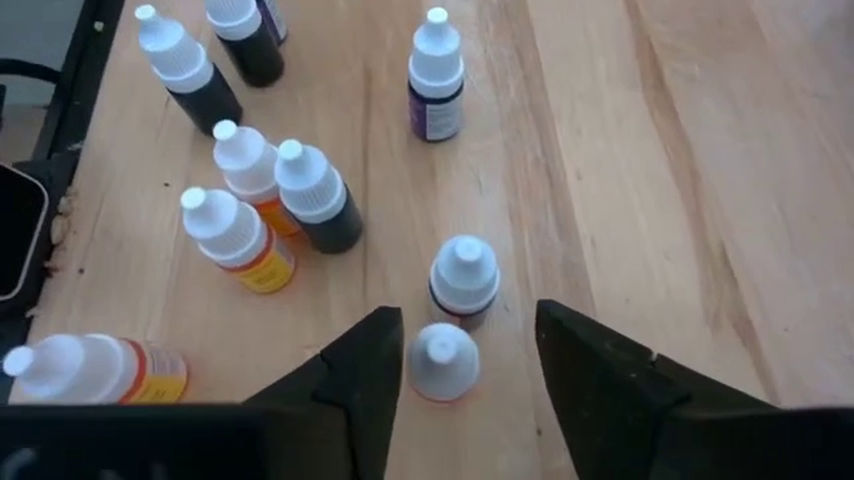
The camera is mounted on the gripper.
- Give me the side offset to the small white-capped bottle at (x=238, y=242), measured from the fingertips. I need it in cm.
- 6.1 centimetres left
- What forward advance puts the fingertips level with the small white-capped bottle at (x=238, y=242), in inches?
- About 0.5 inches
